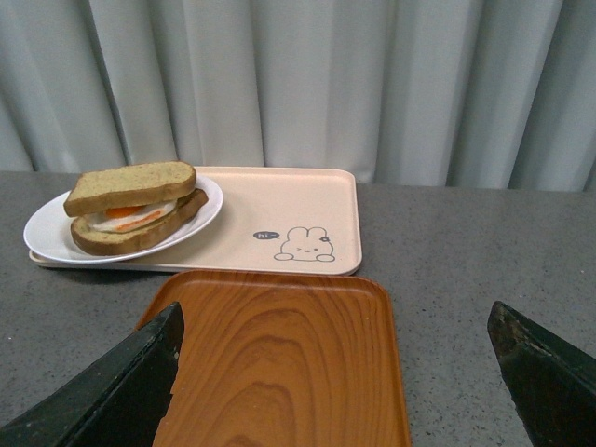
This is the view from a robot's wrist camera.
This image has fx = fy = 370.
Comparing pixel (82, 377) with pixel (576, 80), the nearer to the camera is pixel (82, 377).
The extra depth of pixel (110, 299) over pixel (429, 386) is 90 millimetres.
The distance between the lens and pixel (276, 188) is 579 millimetres.
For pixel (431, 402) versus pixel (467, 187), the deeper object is pixel (467, 187).
